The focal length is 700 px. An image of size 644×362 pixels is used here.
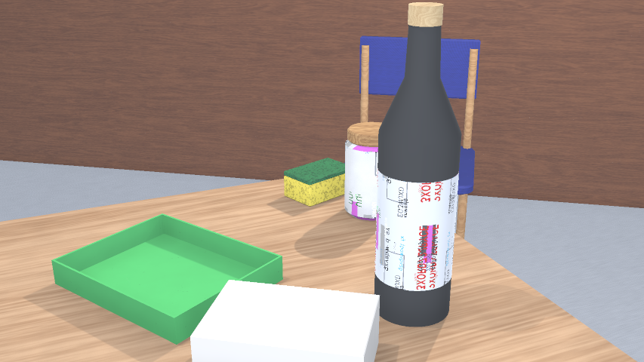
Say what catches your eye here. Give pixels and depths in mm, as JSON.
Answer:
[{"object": "tray", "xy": [163, 273], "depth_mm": 774}, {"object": "bottle", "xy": [417, 183], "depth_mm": 624}, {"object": "box", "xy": [286, 330], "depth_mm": 579}, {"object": "sponge", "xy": [315, 182], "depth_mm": 947}]

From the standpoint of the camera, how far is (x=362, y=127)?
0.900 m

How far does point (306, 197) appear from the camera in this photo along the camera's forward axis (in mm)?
952

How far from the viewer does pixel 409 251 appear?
0.649m

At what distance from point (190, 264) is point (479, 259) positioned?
33.2cm

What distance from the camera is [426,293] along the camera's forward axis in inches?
26.19

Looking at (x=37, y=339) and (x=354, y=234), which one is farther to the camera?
(x=354, y=234)

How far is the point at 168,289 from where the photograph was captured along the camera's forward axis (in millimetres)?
742

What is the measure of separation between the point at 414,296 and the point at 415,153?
14.4cm

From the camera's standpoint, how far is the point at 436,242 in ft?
2.126

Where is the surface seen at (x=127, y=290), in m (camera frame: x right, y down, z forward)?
(-0.206, 0.116, 0.739)

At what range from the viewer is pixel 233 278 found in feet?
2.501

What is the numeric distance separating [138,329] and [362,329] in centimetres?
23.2

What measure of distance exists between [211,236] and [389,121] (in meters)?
0.291

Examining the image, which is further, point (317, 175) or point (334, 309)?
point (317, 175)

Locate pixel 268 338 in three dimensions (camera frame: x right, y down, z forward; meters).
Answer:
(-0.044, 0.129, 0.568)

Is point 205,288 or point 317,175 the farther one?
point 317,175

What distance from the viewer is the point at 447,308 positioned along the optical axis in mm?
692
